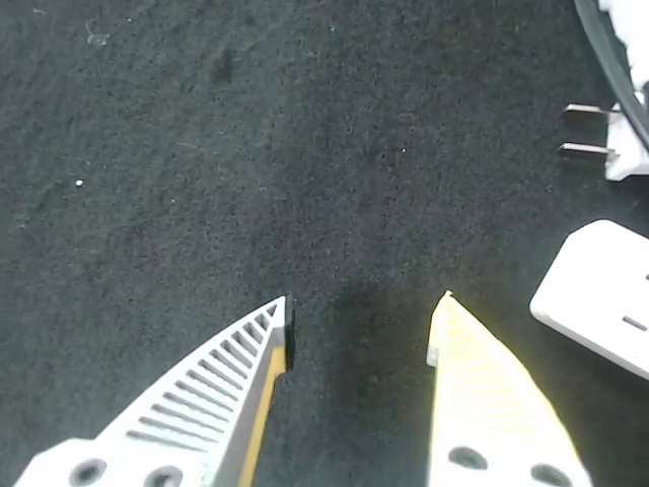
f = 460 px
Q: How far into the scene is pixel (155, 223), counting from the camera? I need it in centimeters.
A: ~15cm
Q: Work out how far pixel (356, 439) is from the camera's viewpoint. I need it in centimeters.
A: ~13cm
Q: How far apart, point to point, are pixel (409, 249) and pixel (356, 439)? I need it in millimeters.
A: ~57mm
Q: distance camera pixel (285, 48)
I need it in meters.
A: ~0.15m
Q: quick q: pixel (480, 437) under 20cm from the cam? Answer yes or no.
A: Yes
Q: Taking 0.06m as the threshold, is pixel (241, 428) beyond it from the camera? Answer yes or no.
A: Yes
